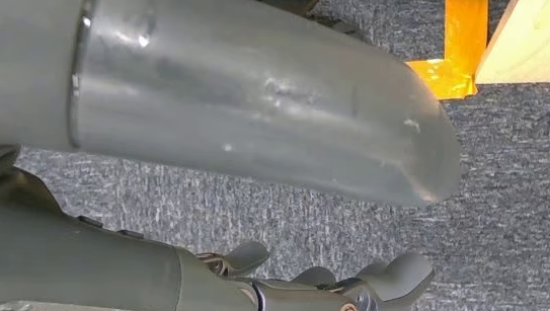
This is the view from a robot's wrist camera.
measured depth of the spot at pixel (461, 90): 66.9 cm
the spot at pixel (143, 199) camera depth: 84.5 cm
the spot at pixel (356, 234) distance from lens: 71.5 cm
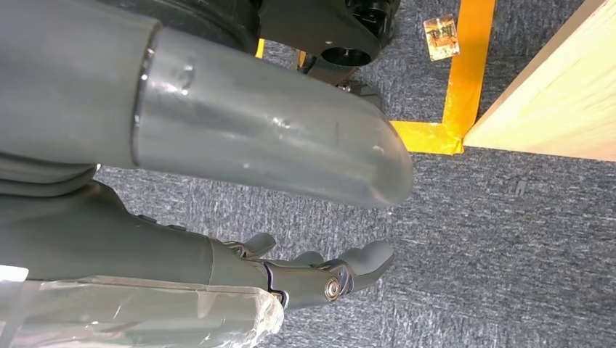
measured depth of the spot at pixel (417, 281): 65.9 cm
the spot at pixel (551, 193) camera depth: 59.4 cm
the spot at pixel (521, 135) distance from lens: 48.1 cm
